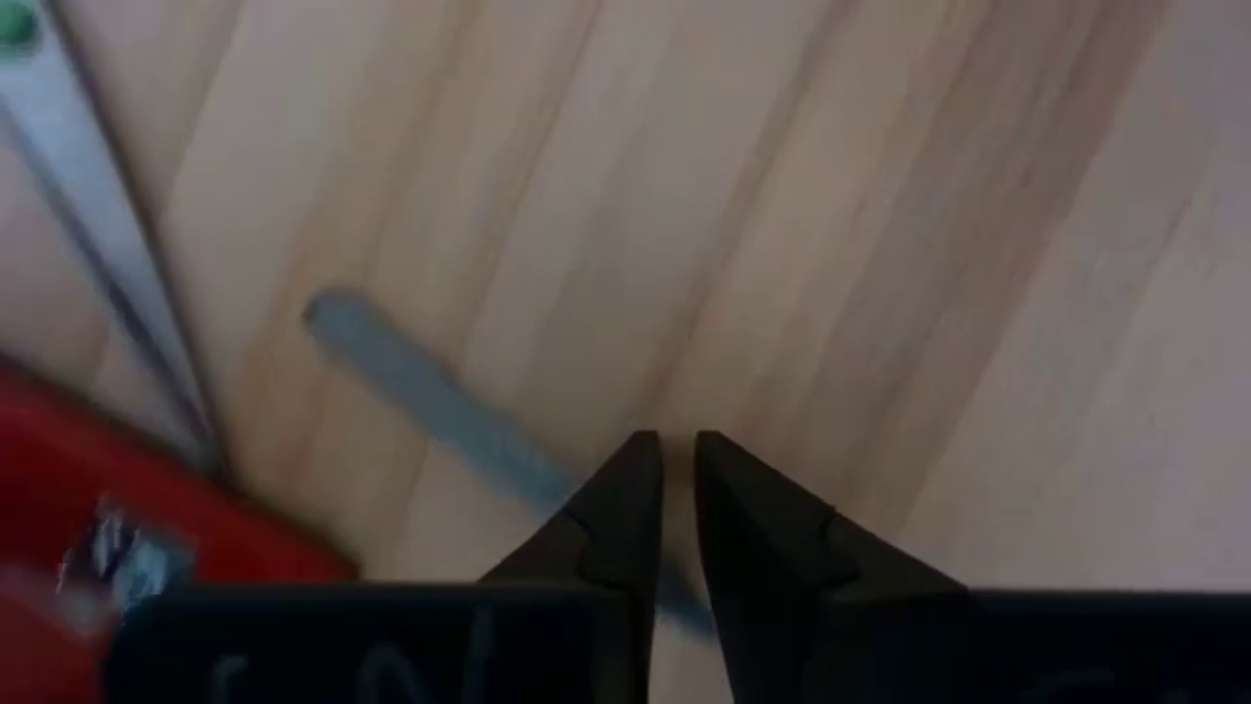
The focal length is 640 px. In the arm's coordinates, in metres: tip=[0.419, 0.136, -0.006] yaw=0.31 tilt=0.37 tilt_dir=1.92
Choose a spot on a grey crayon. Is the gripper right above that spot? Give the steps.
Grey crayon: at (421, 392)
Going straight down, the gripper lands at: (688, 467)
Error right in the picture: about -0.046 m
Error up in the picture: about 0.014 m
Picture right, in the arm's axes = (cos(yaw), sin(yaw)) = (cos(0.31), sin(0.31)) = (0.952, 0.305)
Picture up, in the arm's axes = (-sin(yaw), cos(yaw)) = (-0.305, 0.952)
Move = error right * picture right + error up * picture up = -0.046 * (0.952, 0.305) + 0.014 * (-0.305, 0.952) = (-0.048, -0.001) m
New position = tip + move = (0.419, 0.136) + (-0.048, -0.001) = (0.371, 0.135) m
Distance to move = sqrt((-0.048)^2 + (-0.001)^2) = 0.048 m
Lined up (within 0.02 m)? 0.048 >= 0.02, so no
